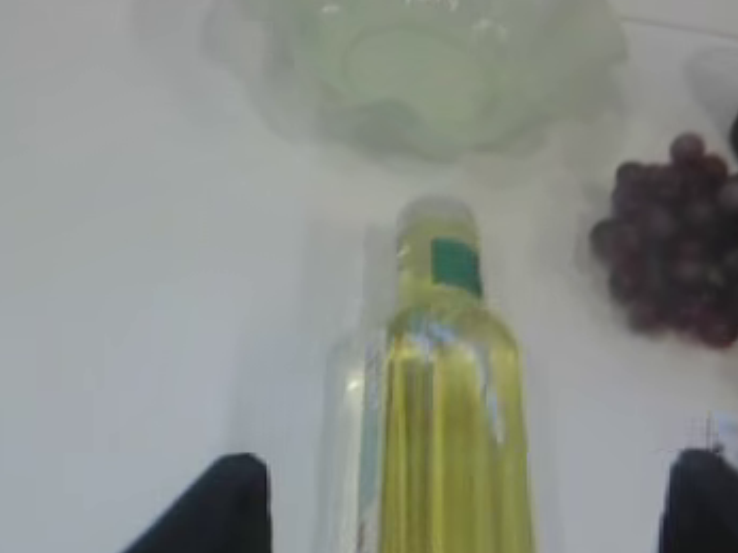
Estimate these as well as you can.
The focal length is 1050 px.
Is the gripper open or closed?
The gripper is open, with its two dark fingers spread wide apart.
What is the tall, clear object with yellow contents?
It is a bottle.
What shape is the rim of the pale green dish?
It is roughly round with a wavy, ruffled edge.
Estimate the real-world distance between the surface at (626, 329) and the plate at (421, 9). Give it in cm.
24.6 cm
